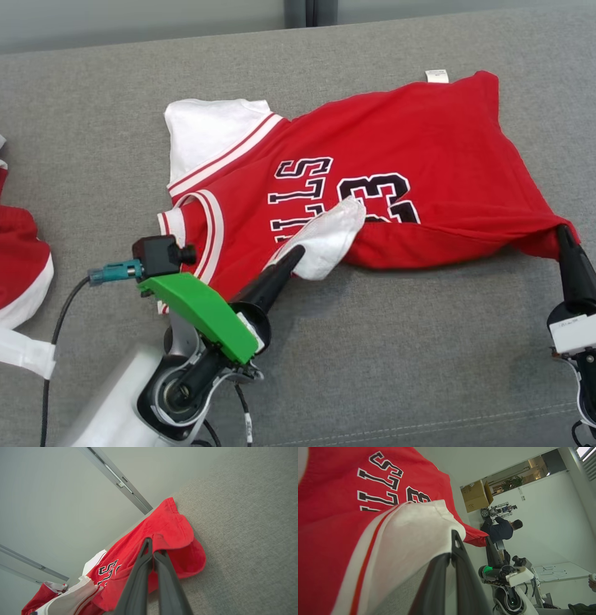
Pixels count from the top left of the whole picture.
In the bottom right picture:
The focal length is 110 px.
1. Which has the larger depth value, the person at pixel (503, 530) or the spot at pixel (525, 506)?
the spot at pixel (525, 506)
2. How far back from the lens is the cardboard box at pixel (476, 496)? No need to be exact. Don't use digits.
one hundred eleven centimetres
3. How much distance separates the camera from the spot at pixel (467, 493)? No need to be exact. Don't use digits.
one hundred fourteen centimetres
